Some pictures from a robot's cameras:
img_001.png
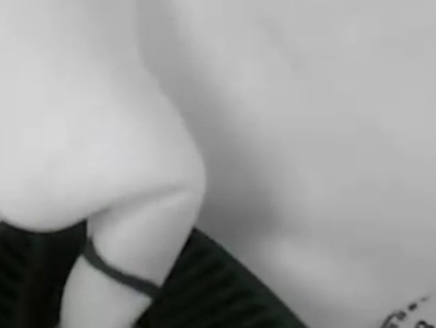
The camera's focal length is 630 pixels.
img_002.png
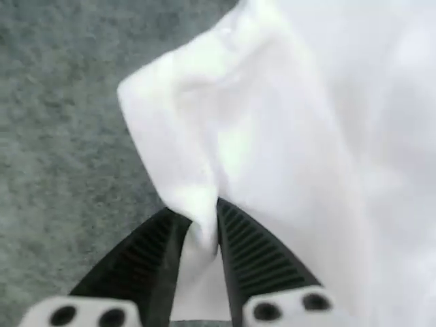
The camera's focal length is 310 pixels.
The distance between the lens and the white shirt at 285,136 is 124 mm.
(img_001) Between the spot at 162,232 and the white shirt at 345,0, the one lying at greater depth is the white shirt at 345,0.
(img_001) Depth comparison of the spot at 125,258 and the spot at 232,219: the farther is the spot at 232,219.
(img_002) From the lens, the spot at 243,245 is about 99 mm away.
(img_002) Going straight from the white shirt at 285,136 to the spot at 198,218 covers 48 mm.
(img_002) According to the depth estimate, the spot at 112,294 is 82 mm from the camera.
